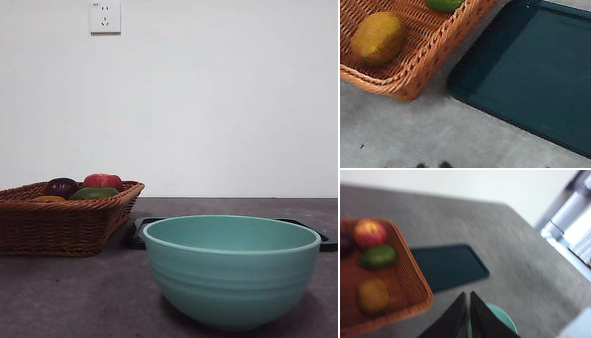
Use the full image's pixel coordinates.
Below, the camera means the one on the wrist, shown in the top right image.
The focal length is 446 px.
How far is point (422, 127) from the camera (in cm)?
47.6
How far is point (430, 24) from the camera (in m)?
0.562
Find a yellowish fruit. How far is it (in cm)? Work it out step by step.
Position in the image: (379, 36)
Edge pixels: (365, 63), (391, 12)
Span in pixels = sqrt((391 - 365)^2 + (63 - 12)^2) = 57 px
Actual span: about 6.8 cm
Depth = focal length * actual span / span in pixels = 446 * 6.8 / 57 = 53.2 cm
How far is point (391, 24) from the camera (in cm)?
51.5
